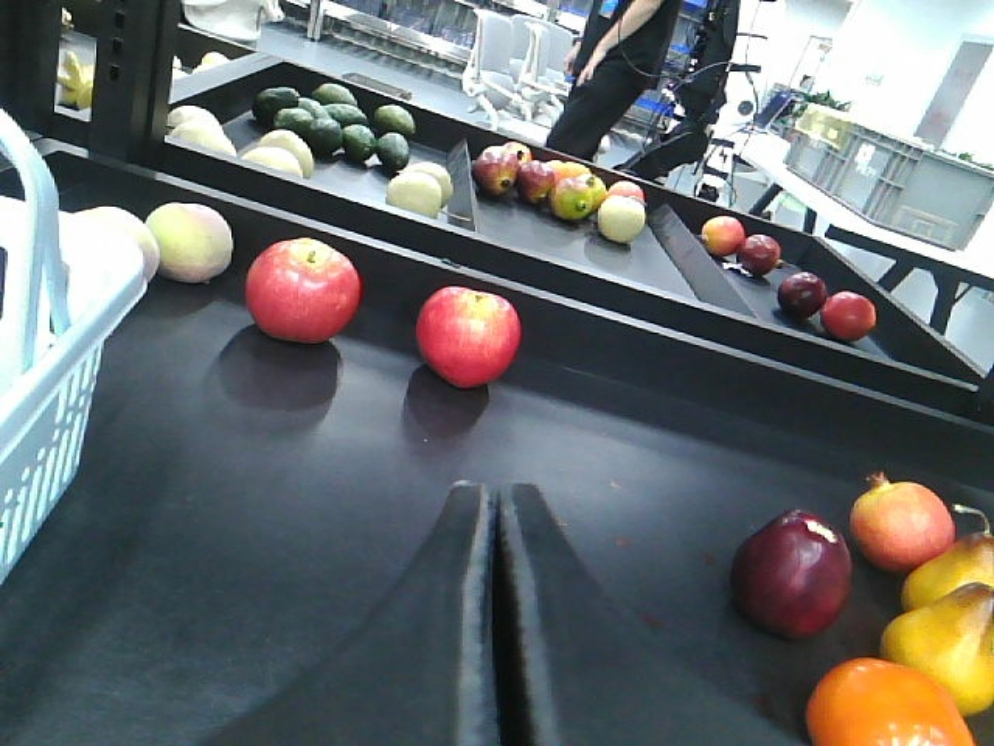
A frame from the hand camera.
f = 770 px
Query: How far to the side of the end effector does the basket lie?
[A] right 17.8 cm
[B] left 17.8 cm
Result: [B] left 17.8 cm
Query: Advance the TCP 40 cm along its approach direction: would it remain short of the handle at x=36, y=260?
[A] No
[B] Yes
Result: [A] No
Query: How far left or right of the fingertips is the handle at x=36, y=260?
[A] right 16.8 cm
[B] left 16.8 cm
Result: [B] left 16.8 cm
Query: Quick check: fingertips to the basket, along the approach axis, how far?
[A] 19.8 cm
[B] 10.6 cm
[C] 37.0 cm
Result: [A] 19.8 cm
